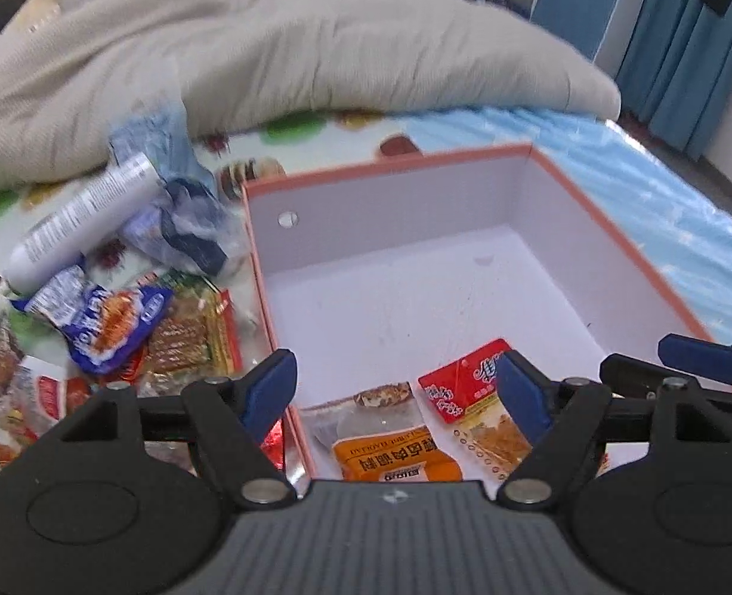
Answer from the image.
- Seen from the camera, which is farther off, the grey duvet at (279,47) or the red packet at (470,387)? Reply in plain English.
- The grey duvet lies farther out.
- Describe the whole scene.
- A black gripper with blue pads is in front of an open box that has a white inside and a pinkish rim, with some food packets in it. More colourful packets are piled to the left of the box on a patterned surface. A large beige cushion-like object lies behind, and blue curtains hang in the background.
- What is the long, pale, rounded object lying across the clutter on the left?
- It is a white cylinder with printed text on its side, like a can or bottle.
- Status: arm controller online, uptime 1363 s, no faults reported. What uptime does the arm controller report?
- The arm controller reports an uptime of 1363 s.
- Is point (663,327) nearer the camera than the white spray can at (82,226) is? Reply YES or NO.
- YES.
